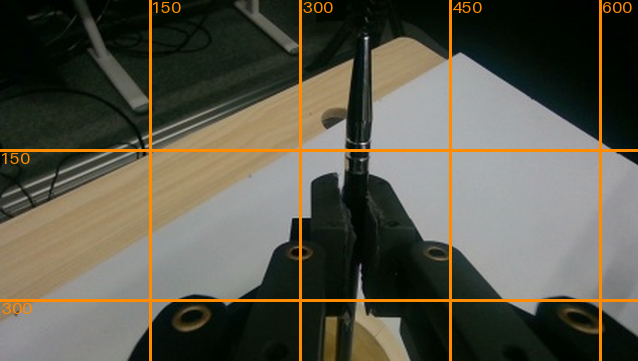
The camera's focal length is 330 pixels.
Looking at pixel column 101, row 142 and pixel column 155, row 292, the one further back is pixel column 101, row 142.
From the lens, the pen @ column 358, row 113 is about 4 in away.
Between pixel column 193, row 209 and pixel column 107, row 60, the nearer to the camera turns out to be pixel column 193, row 209.
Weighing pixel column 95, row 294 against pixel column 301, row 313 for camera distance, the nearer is pixel column 301, row 313.
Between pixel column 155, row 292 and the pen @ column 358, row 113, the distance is 9 in.
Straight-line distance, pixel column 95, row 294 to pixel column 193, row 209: 4 in.
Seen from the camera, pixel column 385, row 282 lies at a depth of 3 in.
